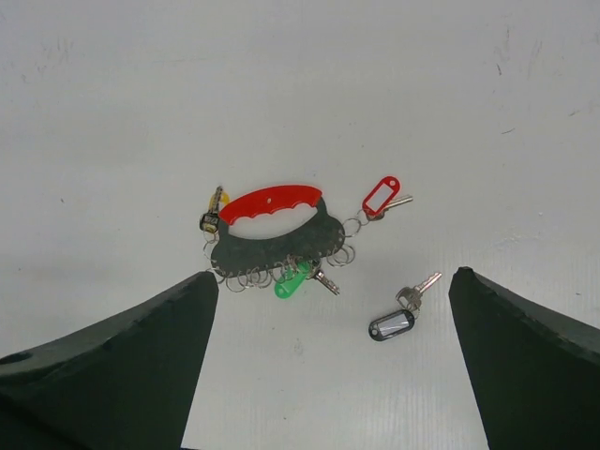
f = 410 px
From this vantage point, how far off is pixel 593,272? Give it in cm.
36.5 cm
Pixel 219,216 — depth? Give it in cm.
46.6 cm
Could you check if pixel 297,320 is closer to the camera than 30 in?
yes
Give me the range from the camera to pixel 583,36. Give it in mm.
393 mm
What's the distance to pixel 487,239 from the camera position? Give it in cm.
39.4 cm
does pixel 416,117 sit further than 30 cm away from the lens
yes
